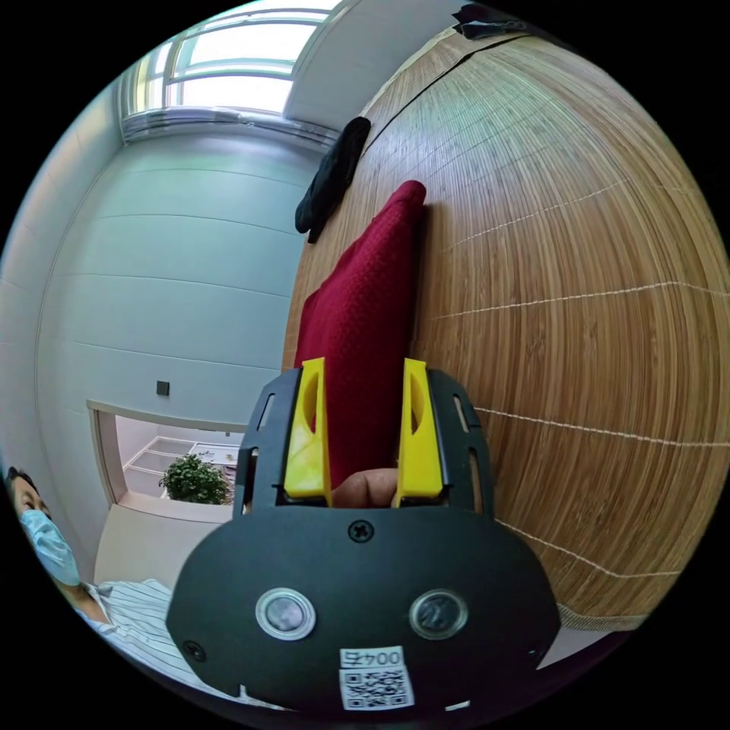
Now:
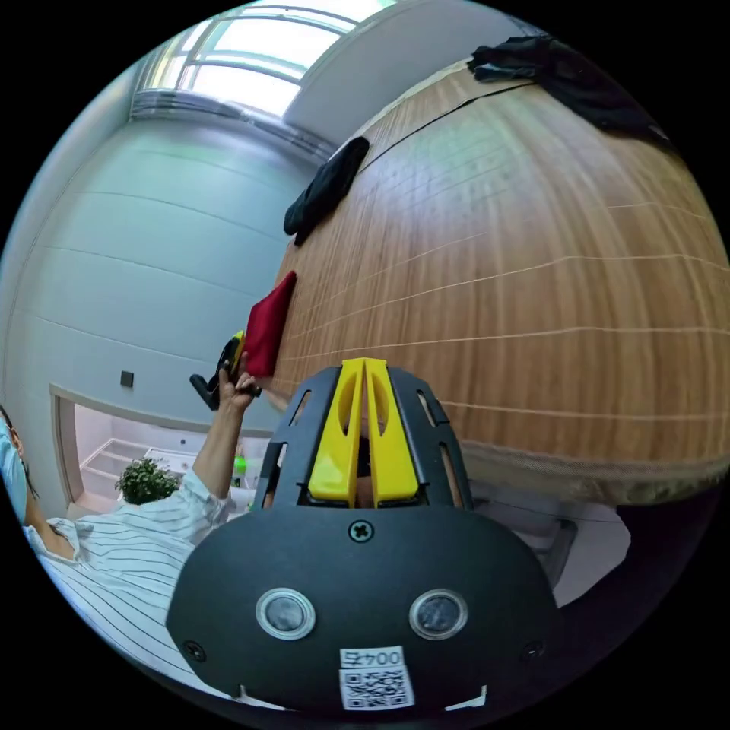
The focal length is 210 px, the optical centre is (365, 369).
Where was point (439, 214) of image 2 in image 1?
[451, 190]
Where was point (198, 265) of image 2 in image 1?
[221, 271]
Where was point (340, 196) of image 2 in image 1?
[345, 185]
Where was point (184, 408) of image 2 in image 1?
[222, 411]
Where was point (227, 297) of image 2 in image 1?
[255, 300]
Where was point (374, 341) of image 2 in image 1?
hidden
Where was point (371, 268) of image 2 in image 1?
hidden
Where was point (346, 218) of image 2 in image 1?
[351, 208]
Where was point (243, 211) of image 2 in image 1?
[261, 212]
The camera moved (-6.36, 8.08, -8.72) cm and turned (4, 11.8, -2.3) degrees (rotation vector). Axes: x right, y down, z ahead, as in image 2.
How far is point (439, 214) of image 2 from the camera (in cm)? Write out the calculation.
In image 1: (451, 190)
Lens distortion: too large to triangulate
Depth ≈ 31.2 cm
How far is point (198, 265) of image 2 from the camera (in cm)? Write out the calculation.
In image 1: (221, 271)
Lens distortion: too large to triangulate
Depth ≈ 131.4 cm
